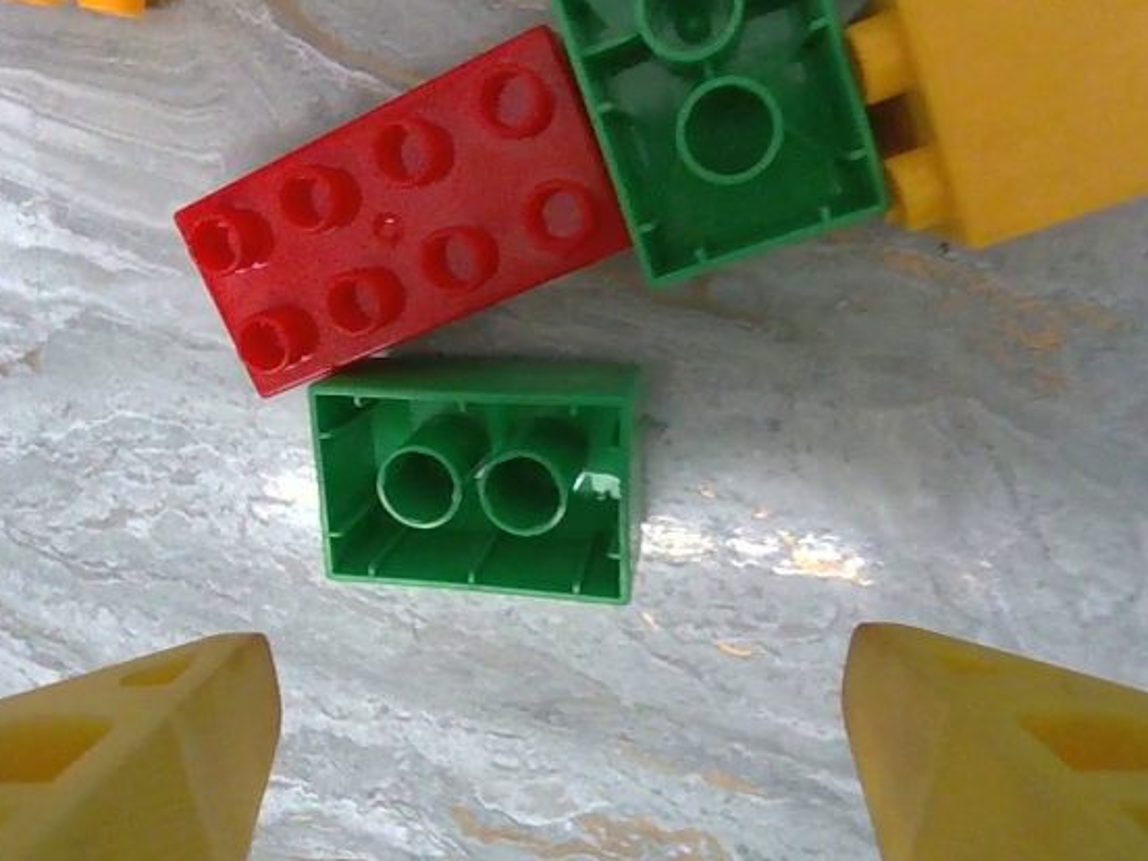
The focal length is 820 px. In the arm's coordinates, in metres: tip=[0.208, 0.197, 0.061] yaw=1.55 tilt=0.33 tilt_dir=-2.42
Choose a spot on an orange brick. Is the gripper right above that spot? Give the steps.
Orange brick: pixel (1051, 59)
Going straight down, the gripper lands at: (605, 563)
Error right in the image ≈ 0.050 m
Error up in the image ≈ 0.066 m
Image right, in the arm's axes = (cos(yaw), sin(yaw)) = (cos(1.55), sin(1.55)) = (0.021, 1.000)
Image up, in the arm's axes = (-sin(yaw), cos(yaw)) = (-1.000, 0.021)
Move = error right · image right + error up · image up = 0.050 · (0.021, 1.000) + 0.066 · (-1.000, 0.021) = (-0.065, 0.051) m
Goal = tip + move = (0.208, 0.197) + (-0.065, 0.051) = (0.143, 0.248) m
Length of the move = √((-0.065)² + 0.051²) = 0.083 m
Lined up (within 0.02 m)? 0.083 ≥ 0.02, so no
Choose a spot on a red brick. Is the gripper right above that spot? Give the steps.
Red brick: pixel (406, 236)
Going straight down, the gripper lands at: (605, 563)
Error right in the image ≈ -0.028 m
Error up in the image ≈ 0.048 m
Image right, in the arm's axes = (cos(yaw), sin(yaw)) = (cos(1.55), sin(1.55)) = (0.021, 1.000)
Image up, in the arm's axes = (-sin(yaw), cos(yaw)) = (-1.000, 0.021)
Move = error right · image right + error up · image up = -0.028 · (0.021, 1.000) + 0.048 · (-1.000, 0.021) = (-0.049, -0.027) m
Goal = tip + move = (0.208, 0.197) + (-0.049, -0.027) = (0.159, 0.170) m
Length of the move = √((-0.049)² + (-0.027)²) = 0.056 m
Lined up (within 0.02 m)? 0.056 ≥ 0.02, so no
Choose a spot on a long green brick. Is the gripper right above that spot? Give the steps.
Long green brick: pixel (708, 59)
Going straight down, the gripper lands at: (605, 563)
Error right in the image ≈ 0.015 m
Error up in the image ≈ 0.069 m
Image right, in the arm's axes = (cos(yaw), sin(yaw)) = (cos(1.55), sin(1.55)) = (0.021, 1.000)
Image up, in the arm's axes = (-sin(yaw), cos(yaw)) = (-1.000, 0.021)
Move = error right · image right + error up · image up = 0.015 · (0.021, 1.000) + 0.069 · (-1.000, 0.021) = (-0.069, 0.016) m
Goal = tip + move = (0.208, 0.197) + (-0.069, 0.016) = (0.139, 0.213) m
Length of the move = √((-0.069)² + 0.016²) = 0.071 m
Lined up (within 0.02 m)? 0.071 ≥ 0.02, so no
